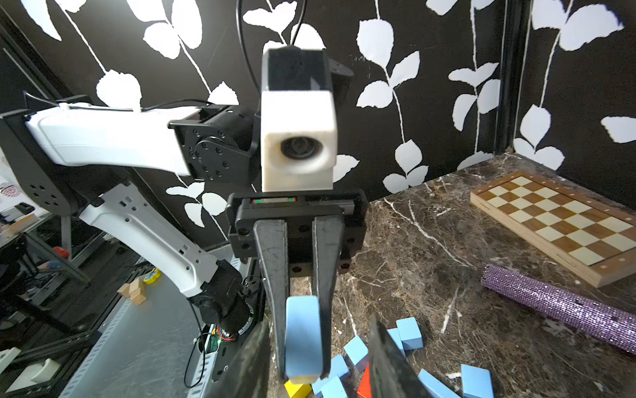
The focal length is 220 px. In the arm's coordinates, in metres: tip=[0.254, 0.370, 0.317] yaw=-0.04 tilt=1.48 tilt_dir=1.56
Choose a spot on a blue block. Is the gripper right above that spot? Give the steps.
Blue block: at (302, 337)
Where the gripper would land: (326, 351)
Gap right in the image: about -0.010 m
Gap up in the image: about 0.005 m
Image right, in the arm's axes = (cos(yaw), sin(yaw)) = (cos(-0.04), sin(-0.04)) = (0.999, -0.040)
Image up, in the arm's axes = (-sin(yaw), cos(yaw)) = (0.040, 0.999)
Move = gap right * image right + gap up * image up = -0.010 * (0.999, -0.040) + 0.005 * (0.040, 0.999) = (-0.010, 0.005) m
Goal = tip + move = (0.254, 0.370) + (-0.010, 0.005) = (0.244, 0.375) m
Length of the move = sqrt((-0.010)^2 + 0.005^2) = 0.011 m
Lined up (within 0.02 m)? 0.011 < 0.02, so yes
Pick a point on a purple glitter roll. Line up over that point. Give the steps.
Purple glitter roll: at (563, 305)
Where the gripper would land: (326, 351)
Gap right in the image: about 0.262 m
Gap up in the image: about 0.131 m
Image right, in the arm's axes = (cos(yaw), sin(yaw)) = (cos(-0.04), sin(-0.04)) = (0.999, -0.040)
Image up, in the arm's axes = (-sin(yaw), cos(yaw)) = (0.040, 0.999)
Move = gap right * image right + gap up * image up = 0.262 * (0.999, -0.040) + 0.131 * (0.040, 0.999) = (0.267, 0.120) m
Goal = tip + move = (0.254, 0.370) + (0.267, 0.120) = (0.521, 0.490) m
Length of the move = sqrt(0.267^2 + 0.120^2) = 0.293 m
Already lined up (within 0.02 m)? 0.293 >= 0.02, so no
